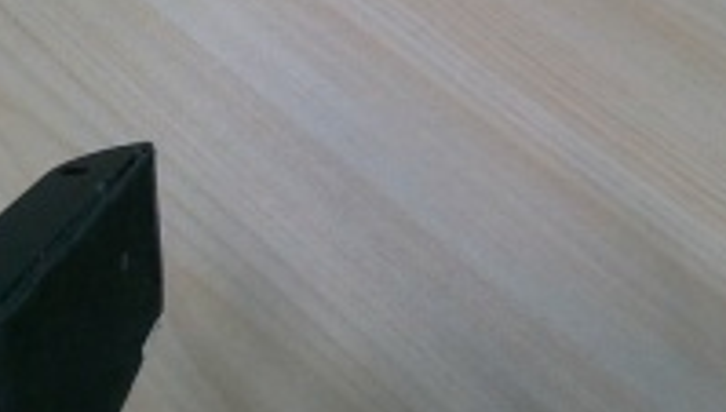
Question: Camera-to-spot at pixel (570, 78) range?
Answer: 16.7cm

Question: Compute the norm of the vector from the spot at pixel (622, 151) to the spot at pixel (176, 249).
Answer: 8.9cm

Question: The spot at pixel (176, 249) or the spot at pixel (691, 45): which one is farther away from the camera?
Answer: the spot at pixel (691, 45)

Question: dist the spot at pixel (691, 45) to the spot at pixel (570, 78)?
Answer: 3.1cm

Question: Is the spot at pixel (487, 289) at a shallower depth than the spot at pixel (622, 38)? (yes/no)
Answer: yes

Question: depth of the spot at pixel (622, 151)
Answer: 15.9cm

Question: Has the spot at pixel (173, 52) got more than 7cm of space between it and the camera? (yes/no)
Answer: yes

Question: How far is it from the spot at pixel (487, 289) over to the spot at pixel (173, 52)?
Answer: 8.1cm

